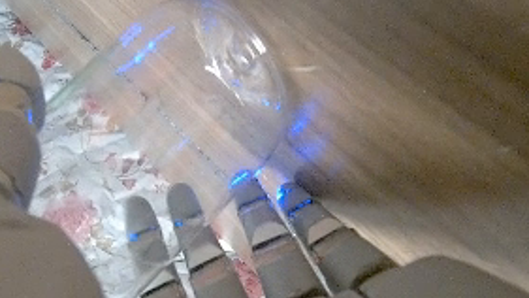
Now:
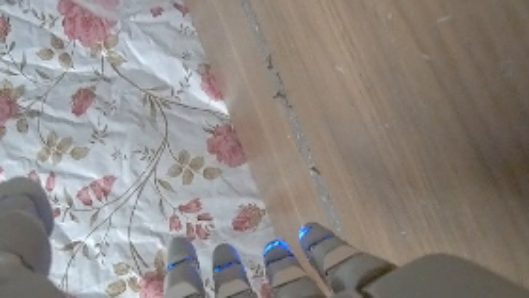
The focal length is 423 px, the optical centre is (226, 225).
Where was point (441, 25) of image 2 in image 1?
[505, 241]
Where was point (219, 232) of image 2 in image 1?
out of view
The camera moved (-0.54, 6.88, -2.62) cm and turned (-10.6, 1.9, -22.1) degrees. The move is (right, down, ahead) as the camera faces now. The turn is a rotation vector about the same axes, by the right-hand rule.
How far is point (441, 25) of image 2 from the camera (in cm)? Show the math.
Same point in image 1: (505, 241)
Lens distortion: small, but non-square pixels can throw off triangulation
Depth by eye ≈ 13.6 cm
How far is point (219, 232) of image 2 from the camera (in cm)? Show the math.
Same point in image 1: out of view, so can't triangulate
Depth by eye ≈ 55.6 cm
